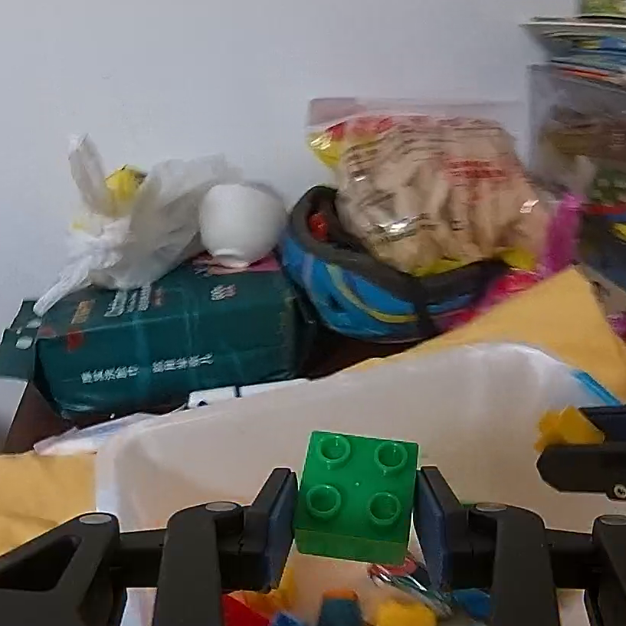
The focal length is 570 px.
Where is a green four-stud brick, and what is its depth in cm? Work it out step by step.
Location: (357, 495)
Edges: (348, 560), (363, 436)
Size in pixels = √((363 − 348)² + (560 − 436)²) = 125 px
Actual size ≈ 3.1 cm
Distance from the camera = focal length × actual size ÷ size in pixels = 570 × 3.1 ÷ 125 = 14.1 cm
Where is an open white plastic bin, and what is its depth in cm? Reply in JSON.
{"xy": [478, 414], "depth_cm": 34.4}
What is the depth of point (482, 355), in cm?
32.5
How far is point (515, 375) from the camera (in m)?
0.331
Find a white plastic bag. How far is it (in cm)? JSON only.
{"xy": [141, 223], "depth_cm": 49.1}
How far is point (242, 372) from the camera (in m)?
0.527
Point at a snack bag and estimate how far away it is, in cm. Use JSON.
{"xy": [432, 185], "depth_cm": 52.6}
